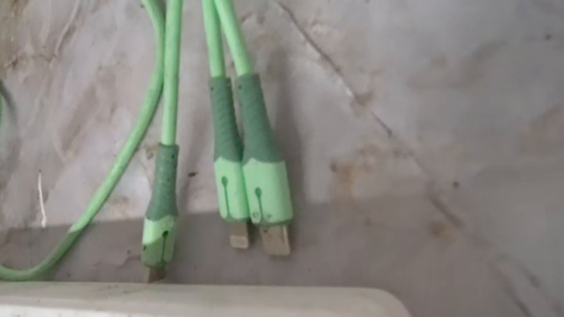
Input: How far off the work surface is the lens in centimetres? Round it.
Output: 10
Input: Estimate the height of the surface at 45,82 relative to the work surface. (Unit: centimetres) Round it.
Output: 0
